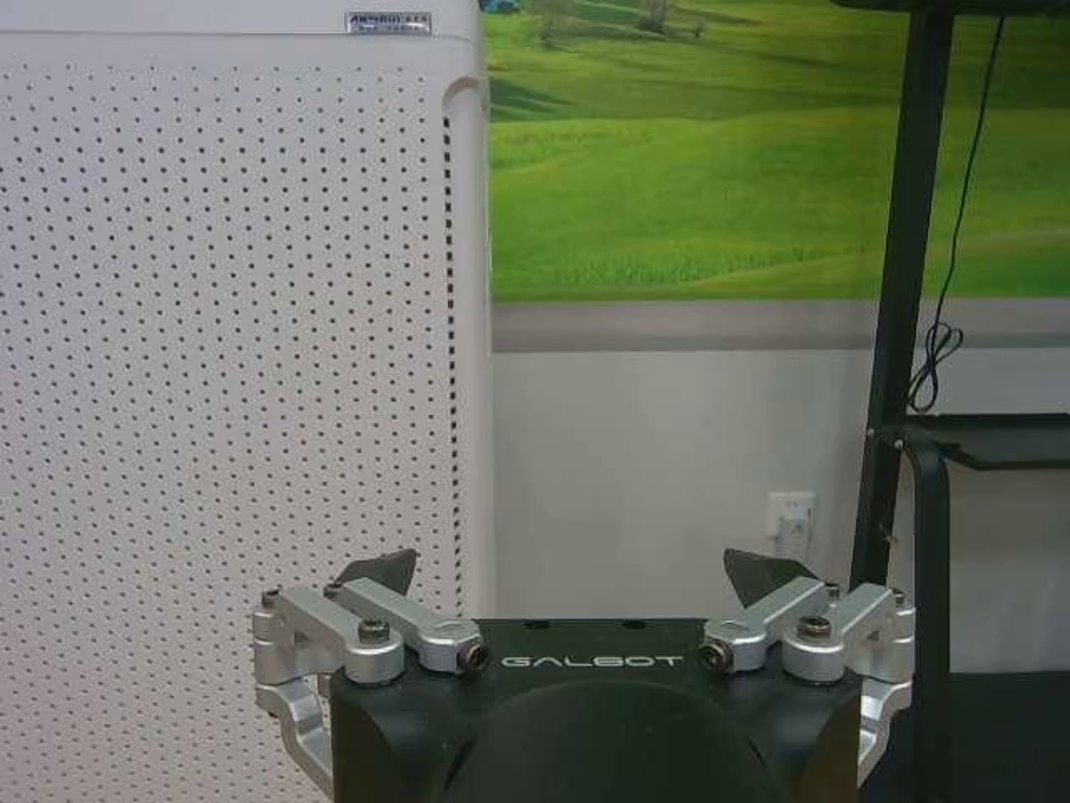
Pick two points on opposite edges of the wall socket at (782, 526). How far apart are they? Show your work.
Physical span ~ 7.9 cm
Edges: (766, 526), (813, 526)
Span in the image = 813 - 766 = 47 px
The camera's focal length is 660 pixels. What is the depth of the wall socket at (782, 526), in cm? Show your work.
Depth = focal length * physical span / span in the image = 660 * 7.9 / 47 = 110.9 cm
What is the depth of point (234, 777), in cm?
68.2
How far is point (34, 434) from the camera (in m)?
0.600
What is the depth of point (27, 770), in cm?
67.6
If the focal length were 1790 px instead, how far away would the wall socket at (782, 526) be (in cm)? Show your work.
Depth = focal length * physical span / span in the image = 1790 * 7.9 / 47 = 300.9 cm
